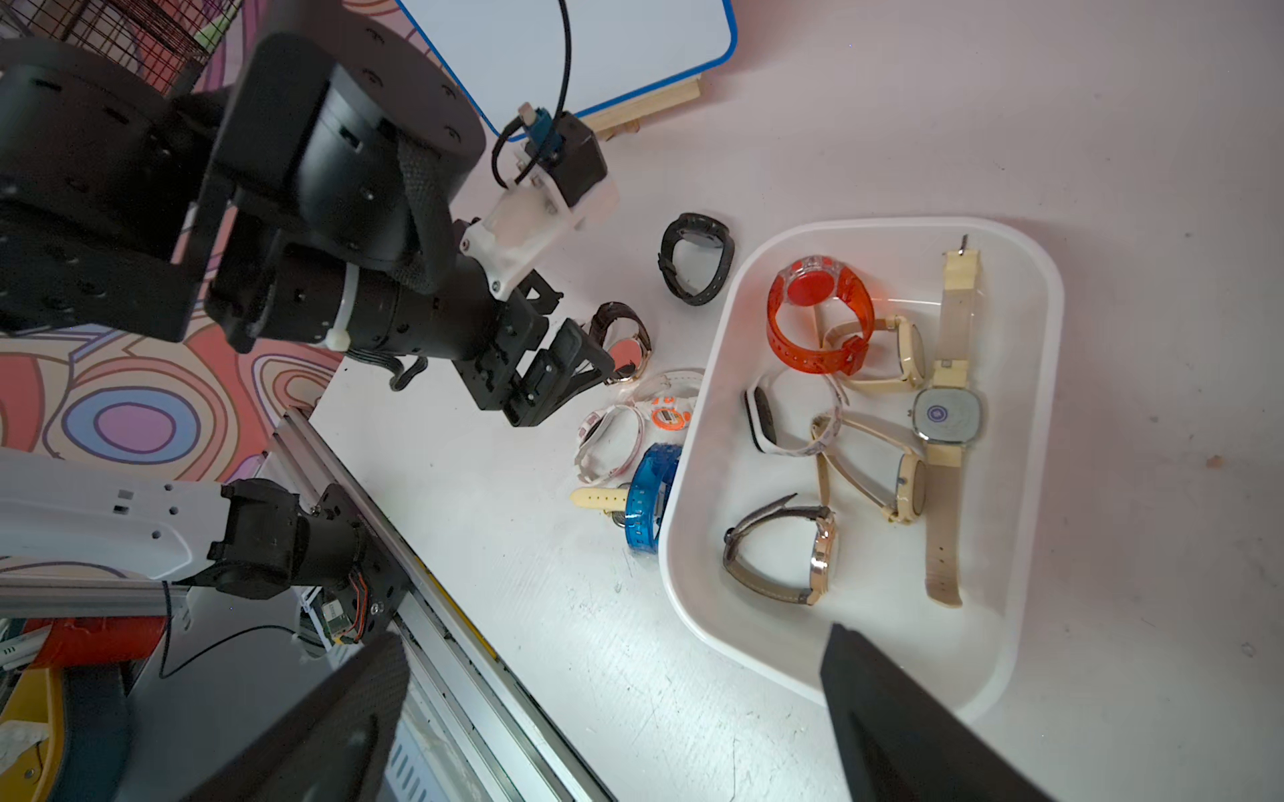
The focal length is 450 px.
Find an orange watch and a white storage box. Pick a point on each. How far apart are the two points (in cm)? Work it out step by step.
Orange watch: pixel (818, 279), depth: about 30.5 cm
White storage box: pixel (956, 647), depth: about 23.8 cm
Gap across the image: about 20.4 cm
Depth gap = 30.5 - 23.8 = 6.7 cm
Straight-line distance = sqrt(gap across the image^2 + depth gap^2) = sqrt(20.4^2 + 6.7^2) = 21.5 cm
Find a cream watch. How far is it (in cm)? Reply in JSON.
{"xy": [947, 405], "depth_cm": 27.1}
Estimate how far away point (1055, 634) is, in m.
0.225
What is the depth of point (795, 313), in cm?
34.0
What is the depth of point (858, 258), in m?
0.294
